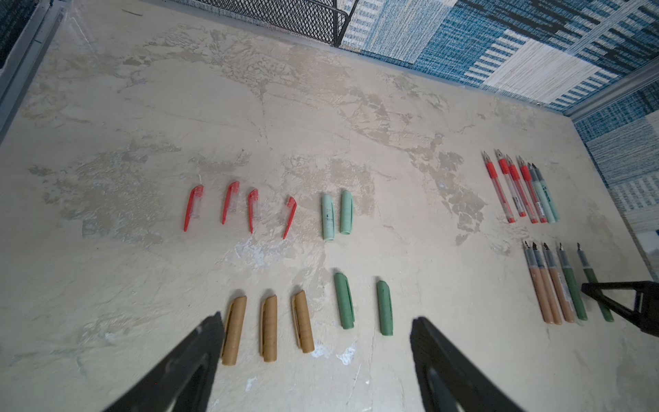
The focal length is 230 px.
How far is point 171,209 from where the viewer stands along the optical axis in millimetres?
259

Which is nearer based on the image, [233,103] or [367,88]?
[233,103]

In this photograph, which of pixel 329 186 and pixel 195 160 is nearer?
pixel 195 160

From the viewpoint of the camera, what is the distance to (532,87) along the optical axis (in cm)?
59.8

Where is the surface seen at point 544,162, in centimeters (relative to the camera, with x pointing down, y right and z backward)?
(-7.9, 52.8, -53.2)

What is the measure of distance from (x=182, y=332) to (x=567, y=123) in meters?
0.98

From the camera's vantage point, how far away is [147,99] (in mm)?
295

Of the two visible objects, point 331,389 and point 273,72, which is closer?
point 331,389

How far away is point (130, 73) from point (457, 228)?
51.9 cm

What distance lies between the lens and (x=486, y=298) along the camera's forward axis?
0.35 m

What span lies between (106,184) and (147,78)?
147 millimetres

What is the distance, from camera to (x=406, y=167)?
0.39 meters

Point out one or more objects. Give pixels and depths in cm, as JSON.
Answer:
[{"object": "tabletop", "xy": [427, 214], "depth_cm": 36.9}]

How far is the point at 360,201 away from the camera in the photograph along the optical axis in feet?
1.11

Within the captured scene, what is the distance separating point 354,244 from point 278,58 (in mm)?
312

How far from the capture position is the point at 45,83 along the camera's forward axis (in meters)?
0.27

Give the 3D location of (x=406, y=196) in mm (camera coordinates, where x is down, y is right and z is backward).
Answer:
(-3, 144, -369)

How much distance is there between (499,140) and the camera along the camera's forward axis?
506 millimetres
